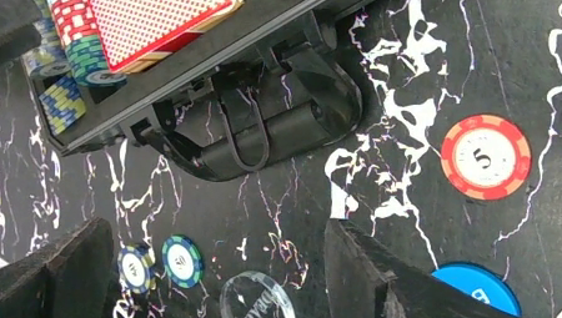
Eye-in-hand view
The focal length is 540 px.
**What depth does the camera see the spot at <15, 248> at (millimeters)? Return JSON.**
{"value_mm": 567}

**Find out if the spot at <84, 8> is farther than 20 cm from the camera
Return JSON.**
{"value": true}

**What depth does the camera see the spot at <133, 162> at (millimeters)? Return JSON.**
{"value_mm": 415}

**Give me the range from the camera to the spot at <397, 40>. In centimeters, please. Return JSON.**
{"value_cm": 27.3}

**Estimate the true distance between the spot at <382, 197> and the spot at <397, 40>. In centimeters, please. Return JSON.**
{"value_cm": 8.2}

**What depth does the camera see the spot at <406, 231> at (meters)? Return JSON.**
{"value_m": 0.289}

